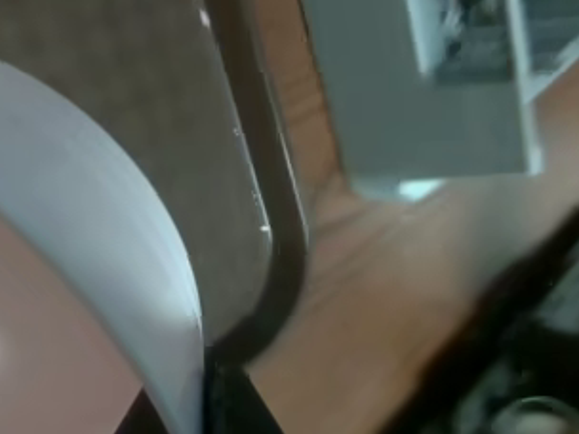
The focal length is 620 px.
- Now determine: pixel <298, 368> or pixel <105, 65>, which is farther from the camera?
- Pixel <298, 368>
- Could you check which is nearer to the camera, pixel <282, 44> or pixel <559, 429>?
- Pixel <282, 44>
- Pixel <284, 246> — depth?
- Around 31.6 cm
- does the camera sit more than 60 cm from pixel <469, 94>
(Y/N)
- N
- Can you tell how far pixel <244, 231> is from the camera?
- Around 30.0 cm
